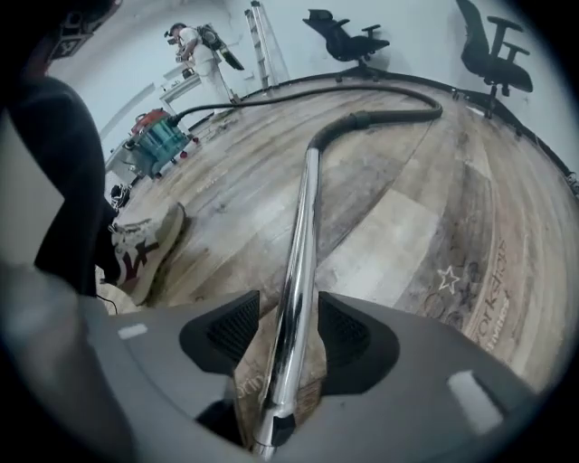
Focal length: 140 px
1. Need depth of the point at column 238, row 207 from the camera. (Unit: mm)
approx. 274 mm
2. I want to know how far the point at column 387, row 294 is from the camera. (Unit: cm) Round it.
approx. 12 cm
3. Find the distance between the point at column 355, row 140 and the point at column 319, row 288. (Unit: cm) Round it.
approx. 32 cm
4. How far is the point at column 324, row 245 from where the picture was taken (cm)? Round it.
approx. 17 cm
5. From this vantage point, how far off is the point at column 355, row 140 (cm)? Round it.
approx. 27 cm
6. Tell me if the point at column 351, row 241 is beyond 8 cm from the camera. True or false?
true
